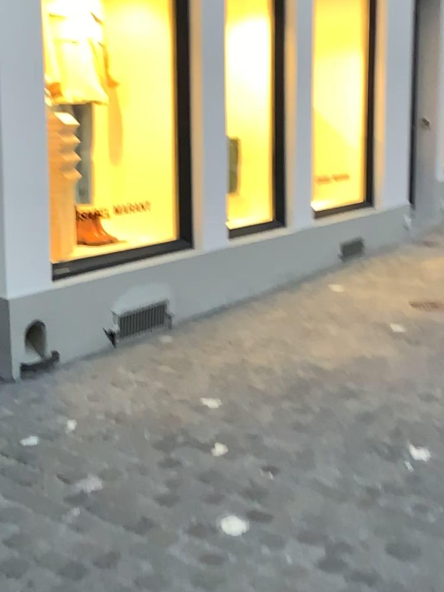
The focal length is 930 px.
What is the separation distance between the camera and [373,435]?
12.5ft

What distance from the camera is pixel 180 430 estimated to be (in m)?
3.83

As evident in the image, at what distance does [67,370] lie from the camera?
183 inches

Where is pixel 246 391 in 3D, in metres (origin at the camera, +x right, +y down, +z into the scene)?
(0.11, 0.44, 4.30)

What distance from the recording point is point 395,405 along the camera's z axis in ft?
13.6

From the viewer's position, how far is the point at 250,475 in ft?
11.2

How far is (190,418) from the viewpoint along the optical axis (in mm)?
3979

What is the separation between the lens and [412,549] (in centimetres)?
288

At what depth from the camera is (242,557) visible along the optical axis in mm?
2818

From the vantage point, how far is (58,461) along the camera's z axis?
352 centimetres
